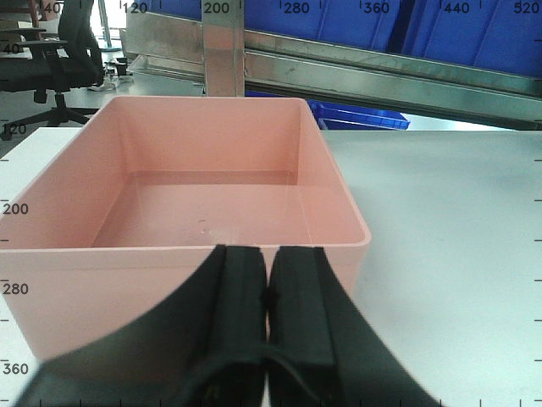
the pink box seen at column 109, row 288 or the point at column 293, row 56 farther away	The point at column 293, row 56
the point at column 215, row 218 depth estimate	45.3 centimetres
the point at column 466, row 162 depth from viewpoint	63.2 centimetres
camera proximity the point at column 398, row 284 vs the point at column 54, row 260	The point at column 54, row 260
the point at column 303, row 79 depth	72.6 centimetres
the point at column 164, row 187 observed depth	51.4 centimetres
